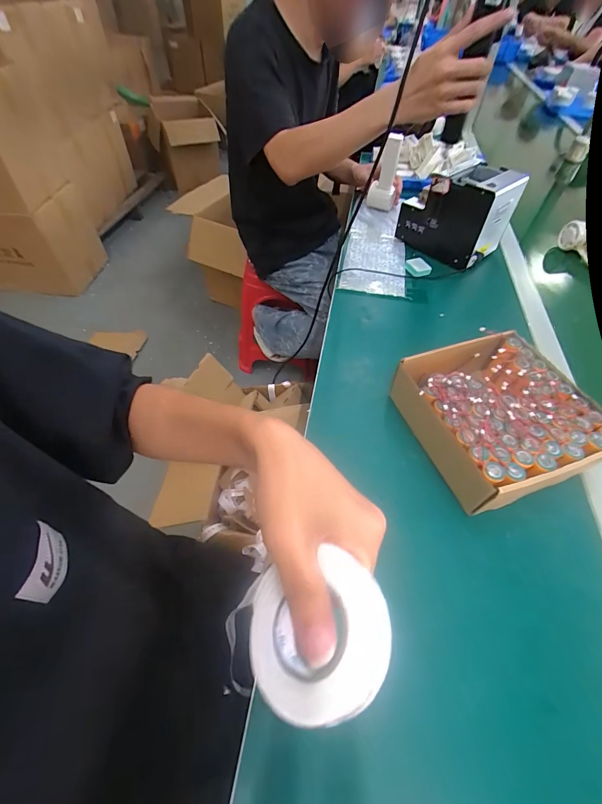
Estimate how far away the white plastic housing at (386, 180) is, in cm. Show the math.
Edge pixels: (398, 134), (379, 210)
Physical size ~ 18.1 cm
Apparent size = sqrt((398 - 379)**2 + (210 - 134)**2) = 78 px
Focal length ~ 340 px
Distance = focal length * physical size / apparent size = 340 * 18.1 / 78 = 78.9 cm
